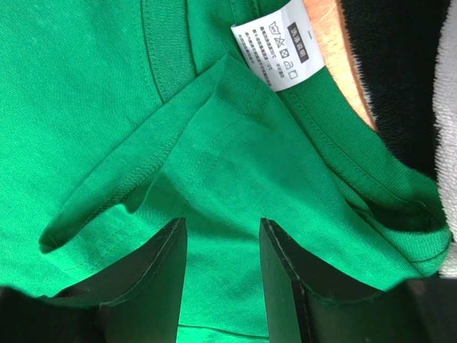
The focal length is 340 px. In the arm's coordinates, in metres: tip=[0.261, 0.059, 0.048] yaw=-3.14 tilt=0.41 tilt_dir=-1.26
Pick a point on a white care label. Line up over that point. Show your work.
White care label: pixel (275, 38)
Where the gripper would land: (229, 197)
Error right in the picture ≈ 0.018 m
Error up in the picture ≈ 0.074 m
Picture right, in the arm's axes = (cos(yaw), sin(yaw)) = (cos(-3.14), sin(-3.14)) = (-1.000, -0.002)
Picture up, in the arm's axes = (-sin(yaw), cos(yaw)) = (0.002, -1.000)
Move = error right × picture right + error up × picture up = 0.018 × (-1.000, -0.002) + 0.074 × (0.002, -1.000) = (-0.018, -0.074) m
Target = tip + move = (0.261, 0.059) + (-0.018, -0.074) = (0.243, -0.015) m
Distance to move = √((-0.018)² + (-0.074)²) = 0.076 m
Lined up already (within 0.02 m)? 0.076 ≥ 0.02, so no
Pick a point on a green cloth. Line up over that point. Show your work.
Green cloth: pixel (89, 123)
Where the gripper would land: (229, 197)
Error right in the picture ≈ -0.072 m
Error up in the picture ≈ 0.034 m
Picture right, in the arm's axes = (cos(yaw), sin(yaw)) = (cos(-3.14), sin(-3.14)) = (-1.000, -0.002)
Picture up, in the arm's axes = (-sin(yaw), cos(yaw)) = (0.002, -1.000)
Move = error right × picture right + error up × picture up = -0.072 × (-1.000, -0.002) + 0.034 × (0.002, -1.000) = (0.072, -0.034) m
Target = tip + move = (0.261, 0.059) + (0.072, -0.034) = (0.333, 0.025) m
Distance to move = √(0.072² + (-0.034)²) = 0.080 m
Lined up already (within 0.02 m)? 0.080 ≥ 0.02, so no
